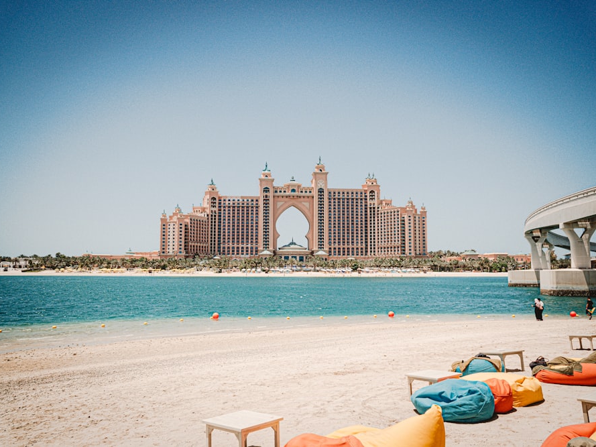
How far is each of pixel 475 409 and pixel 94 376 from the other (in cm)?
755

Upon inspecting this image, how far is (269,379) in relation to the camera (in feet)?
28.1

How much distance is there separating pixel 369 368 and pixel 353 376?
76cm

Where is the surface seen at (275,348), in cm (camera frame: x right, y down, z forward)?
(-63, 356, 1295)

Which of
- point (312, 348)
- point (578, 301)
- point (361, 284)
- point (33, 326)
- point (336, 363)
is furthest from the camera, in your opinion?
point (361, 284)

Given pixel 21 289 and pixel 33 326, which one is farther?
pixel 21 289

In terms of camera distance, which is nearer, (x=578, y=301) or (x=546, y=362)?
(x=546, y=362)

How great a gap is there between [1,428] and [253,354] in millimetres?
6353

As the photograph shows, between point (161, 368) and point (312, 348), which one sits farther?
point (312, 348)

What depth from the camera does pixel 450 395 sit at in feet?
18.9

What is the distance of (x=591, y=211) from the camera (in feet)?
110

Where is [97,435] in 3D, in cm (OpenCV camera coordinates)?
(-250, 265, 564)

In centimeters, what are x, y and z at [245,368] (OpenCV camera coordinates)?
(-114, 312, 978)

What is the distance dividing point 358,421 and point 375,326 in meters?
13.6

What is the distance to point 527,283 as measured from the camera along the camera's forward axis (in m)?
58.5

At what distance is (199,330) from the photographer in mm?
18570

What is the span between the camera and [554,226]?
142 feet

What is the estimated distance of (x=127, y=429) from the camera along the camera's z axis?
5814mm

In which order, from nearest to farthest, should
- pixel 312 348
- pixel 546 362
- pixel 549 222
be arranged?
pixel 546 362
pixel 312 348
pixel 549 222

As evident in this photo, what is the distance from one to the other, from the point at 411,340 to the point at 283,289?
146 feet

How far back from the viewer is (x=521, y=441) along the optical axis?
16.4 ft

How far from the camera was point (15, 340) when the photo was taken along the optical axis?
53.3 ft

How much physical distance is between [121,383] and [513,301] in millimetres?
34726
